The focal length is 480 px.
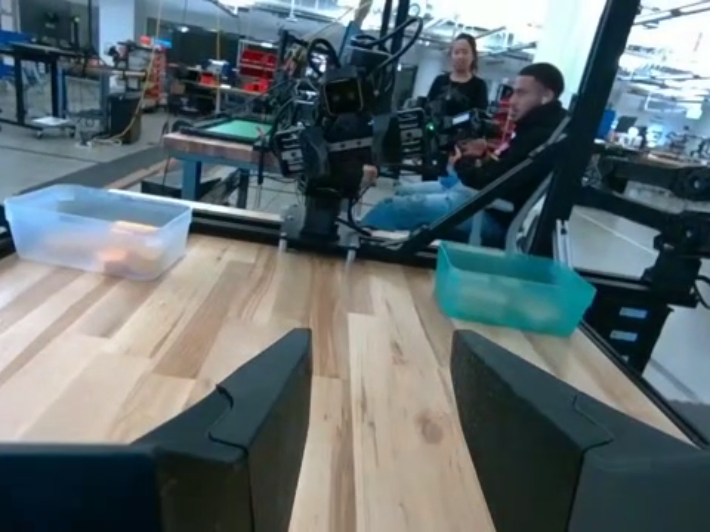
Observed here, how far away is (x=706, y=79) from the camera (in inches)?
159.77

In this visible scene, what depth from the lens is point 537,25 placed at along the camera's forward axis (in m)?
3.925

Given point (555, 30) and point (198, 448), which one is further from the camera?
point (555, 30)

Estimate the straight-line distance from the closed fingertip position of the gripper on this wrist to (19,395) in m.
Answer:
0.357

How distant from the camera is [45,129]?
4799mm

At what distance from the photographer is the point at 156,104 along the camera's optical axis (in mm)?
4756

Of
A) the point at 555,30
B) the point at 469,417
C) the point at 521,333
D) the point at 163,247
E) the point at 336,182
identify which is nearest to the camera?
the point at 469,417

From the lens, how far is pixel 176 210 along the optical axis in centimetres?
66.2

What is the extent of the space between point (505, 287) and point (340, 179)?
286mm

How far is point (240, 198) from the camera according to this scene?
2585mm

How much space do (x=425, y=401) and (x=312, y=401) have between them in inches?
4.03

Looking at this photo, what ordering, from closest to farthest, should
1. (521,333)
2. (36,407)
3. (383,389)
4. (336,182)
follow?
(36,407), (383,389), (521,333), (336,182)

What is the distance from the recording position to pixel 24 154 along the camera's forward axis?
13.793 feet

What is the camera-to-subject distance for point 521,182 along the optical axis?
0.748 metres

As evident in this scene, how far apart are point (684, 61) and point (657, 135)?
0.622 metres

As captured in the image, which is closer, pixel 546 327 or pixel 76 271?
pixel 76 271

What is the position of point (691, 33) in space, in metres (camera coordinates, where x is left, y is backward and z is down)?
(-2.824, -4.049, -1.957)

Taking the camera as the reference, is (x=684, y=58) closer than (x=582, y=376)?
No

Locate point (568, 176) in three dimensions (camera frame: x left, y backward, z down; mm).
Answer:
(-327, -738, -137)

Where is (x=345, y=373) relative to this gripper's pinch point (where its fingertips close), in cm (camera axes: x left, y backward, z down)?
(1.7, -34.2, 8.1)

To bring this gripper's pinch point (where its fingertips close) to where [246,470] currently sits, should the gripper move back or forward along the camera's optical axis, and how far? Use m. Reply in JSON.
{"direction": "back", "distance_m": 0.056}

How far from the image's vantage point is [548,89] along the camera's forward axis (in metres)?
1.808

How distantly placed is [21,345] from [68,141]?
17.265 feet

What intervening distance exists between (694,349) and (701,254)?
2721 millimetres

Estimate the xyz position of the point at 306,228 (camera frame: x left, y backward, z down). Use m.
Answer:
(0.077, -0.761, -0.060)

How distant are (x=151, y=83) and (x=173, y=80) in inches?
9.39

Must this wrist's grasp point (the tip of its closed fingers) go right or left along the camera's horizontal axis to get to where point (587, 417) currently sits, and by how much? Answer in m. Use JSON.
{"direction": "right", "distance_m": 0.025}
